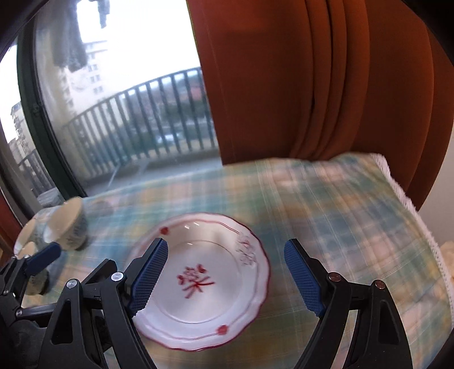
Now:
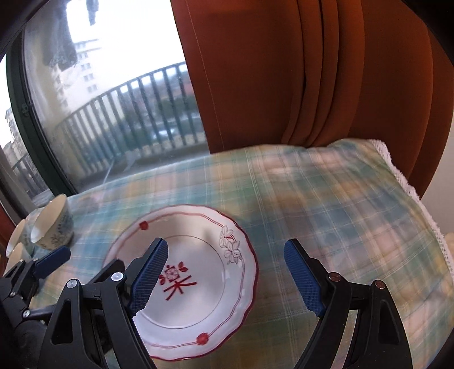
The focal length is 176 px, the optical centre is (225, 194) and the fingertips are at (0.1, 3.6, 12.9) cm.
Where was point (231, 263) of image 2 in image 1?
[246, 265]
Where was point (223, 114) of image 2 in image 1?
[236, 127]
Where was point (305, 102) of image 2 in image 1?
[313, 120]
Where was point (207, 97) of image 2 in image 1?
[222, 110]
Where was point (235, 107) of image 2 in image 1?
[248, 122]
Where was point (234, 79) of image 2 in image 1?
[248, 95]
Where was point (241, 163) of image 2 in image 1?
[252, 175]
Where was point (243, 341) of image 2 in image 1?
[257, 332]
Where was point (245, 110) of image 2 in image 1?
[257, 125]
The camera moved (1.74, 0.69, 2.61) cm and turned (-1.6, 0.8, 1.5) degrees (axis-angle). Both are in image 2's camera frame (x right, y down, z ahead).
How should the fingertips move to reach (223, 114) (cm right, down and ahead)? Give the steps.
Same point in image 1: (236, 127)
Lens distortion: small
Corrected for the turn = (236, 127) rotated by (1.6, -0.8, -1.5) degrees = (232, 121)
Shift in x = 232 − 223 = 9 px, too small to triangulate
Estimated depth ≈ 29.6 cm
Right of the camera ≈ -0.3 cm
Down from the camera ≈ -14.6 cm
Offset = (right, down, depth) − fingertips = (-0.3, -14.6, 29.6) − (0.1, 3.6, 12.9) = (-0.4, -18.2, 16.7) cm
Would closing now pinch that exact spot? no
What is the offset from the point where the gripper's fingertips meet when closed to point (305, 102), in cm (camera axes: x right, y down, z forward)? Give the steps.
Same point in image 1: (313, 120)
Lens distortion: too large to triangulate
Estimated depth ≈ 21.8 cm
Right of the camera ≈ 12.1 cm
Down from the camera ≈ -13.9 cm
Offset = (right, down, depth) − fingertips = (12.1, -13.9, 21.8) − (0.1, 3.6, 12.9) = (12.0, -17.5, 8.9) cm
Would closing now pinch that exact spot? no
